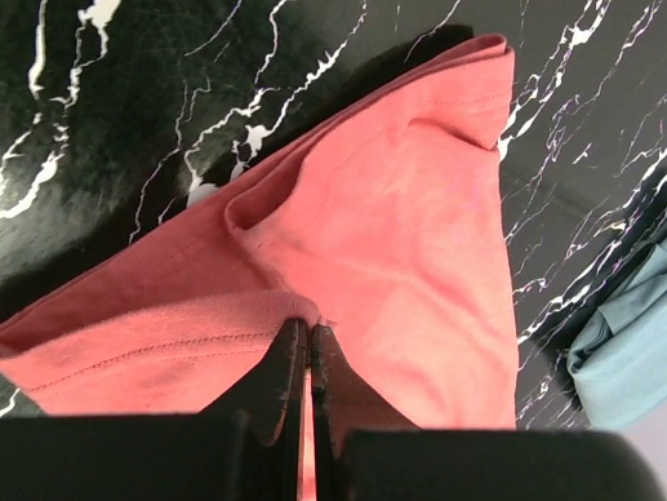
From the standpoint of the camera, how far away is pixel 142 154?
0.168 metres

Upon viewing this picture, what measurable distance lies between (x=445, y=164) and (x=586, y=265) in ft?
0.770

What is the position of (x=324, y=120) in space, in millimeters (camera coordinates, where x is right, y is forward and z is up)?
(-4, 200, 51)

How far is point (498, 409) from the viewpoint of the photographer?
1.351 ft

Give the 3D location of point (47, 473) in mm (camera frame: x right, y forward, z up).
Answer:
(-18, 30, -14)

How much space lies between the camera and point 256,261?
200 mm

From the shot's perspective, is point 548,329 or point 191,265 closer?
point 191,265

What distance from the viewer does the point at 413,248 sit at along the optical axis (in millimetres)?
252

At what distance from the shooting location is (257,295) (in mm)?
157

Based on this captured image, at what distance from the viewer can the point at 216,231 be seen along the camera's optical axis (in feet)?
0.621

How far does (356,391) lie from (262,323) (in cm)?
7.0

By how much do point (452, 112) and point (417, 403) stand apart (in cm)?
20.3

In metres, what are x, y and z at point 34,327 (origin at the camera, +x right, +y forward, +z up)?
(-0.105, 0.170, -0.027)

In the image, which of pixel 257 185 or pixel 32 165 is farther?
pixel 257 185

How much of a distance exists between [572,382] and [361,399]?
0.539 metres

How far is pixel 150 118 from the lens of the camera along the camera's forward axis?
16.3 centimetres

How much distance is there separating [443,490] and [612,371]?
0.515m

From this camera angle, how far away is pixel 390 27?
0.640 feet

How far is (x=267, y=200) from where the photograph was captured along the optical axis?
19.2 centimetres

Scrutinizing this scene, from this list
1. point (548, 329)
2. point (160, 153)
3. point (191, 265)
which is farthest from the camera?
point (548, 329)

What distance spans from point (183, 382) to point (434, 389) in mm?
212

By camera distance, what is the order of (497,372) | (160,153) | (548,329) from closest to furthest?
(160,153) < (497,372) < (548,329)
